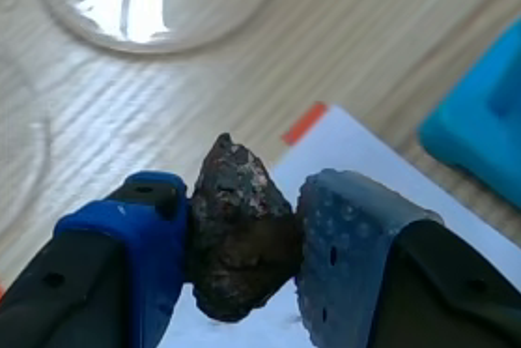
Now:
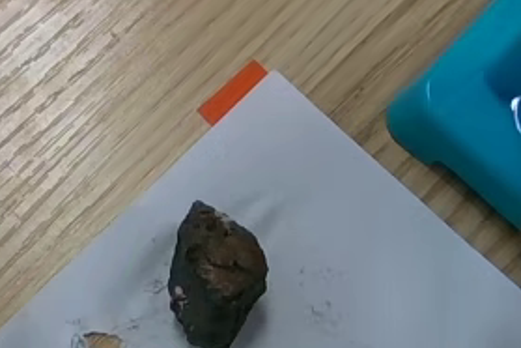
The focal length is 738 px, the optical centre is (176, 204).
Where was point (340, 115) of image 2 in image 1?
[385, 134]
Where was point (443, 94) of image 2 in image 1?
[455, 115]
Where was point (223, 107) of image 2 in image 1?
[298, 134]
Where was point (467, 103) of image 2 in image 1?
[473, 120]
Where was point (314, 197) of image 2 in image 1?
hidden
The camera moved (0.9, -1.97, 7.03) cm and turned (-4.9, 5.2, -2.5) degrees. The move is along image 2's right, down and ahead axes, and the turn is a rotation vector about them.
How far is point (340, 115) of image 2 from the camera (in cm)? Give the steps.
Match in image 1: (385, 134)
Lens distortion: small
Without the rotation = (385, 134) rotated by (4.9, -5.2, 2.5) degrees = (320, 80)
Parallax in y = 80 − 115 = -35 px
Pixels from centre = 80 − 204 = -124 px
Depth = (focal length × move down − pixels from centre × move ahead) ÷ parallax = (738 × (-1.97) − (-124) × 7.03) ÷ (-35) = (-1453.86 − (-871.72)) ÷ (-35) = -582.14 ÷ (-35) = 16.6 cm
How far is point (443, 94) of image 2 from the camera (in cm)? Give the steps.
Match in image 1: (455, 115)
Lens distortion: small
Without the rotation = (455, 115) rotated by (4.9, -5.2, 2.5) degrees = (389, 64)
Parallax in x = 389 − 443 = -54 px
Pixels from centre = 389 − 176 = 213 px
Depth = (focal length × move right − pixels from centre × move ahead) ÷ parallax = (738 × 0.9 − 213 × 7.03) ÷ (-54) = (664.2 − 1497.39) ÷ (-54) = -833.19 ÷ (-54) = 15.4 cm
